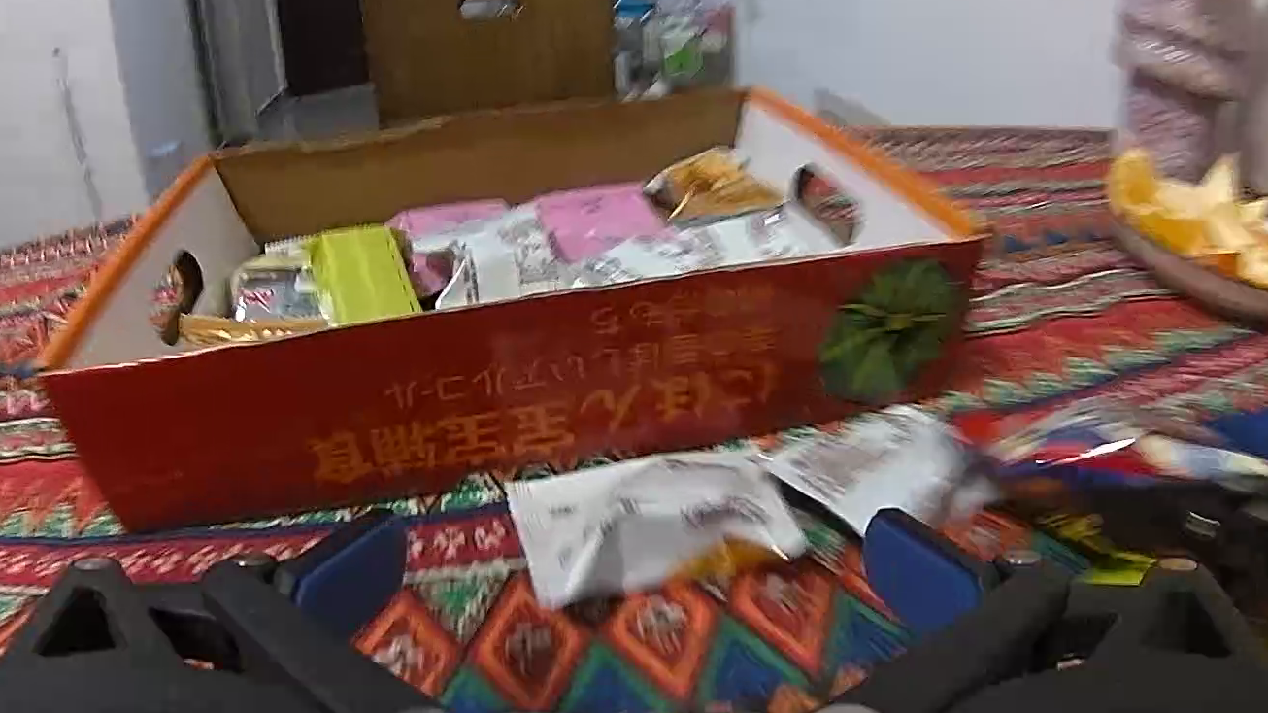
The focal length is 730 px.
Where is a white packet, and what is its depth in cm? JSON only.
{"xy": [607, 529], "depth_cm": 19.5}
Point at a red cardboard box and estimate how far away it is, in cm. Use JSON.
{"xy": [397, 407], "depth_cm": 20.8}
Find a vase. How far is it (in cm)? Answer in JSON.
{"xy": [1184, 38], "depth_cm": 43.6}
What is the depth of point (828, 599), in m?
0.194
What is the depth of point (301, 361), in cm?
19.0
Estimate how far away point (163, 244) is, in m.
0.278
